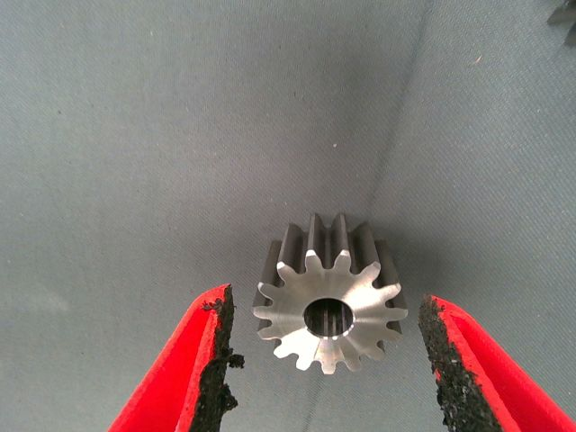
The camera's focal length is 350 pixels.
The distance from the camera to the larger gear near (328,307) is 4.4 inches.
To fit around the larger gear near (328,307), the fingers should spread 1.7 inches.
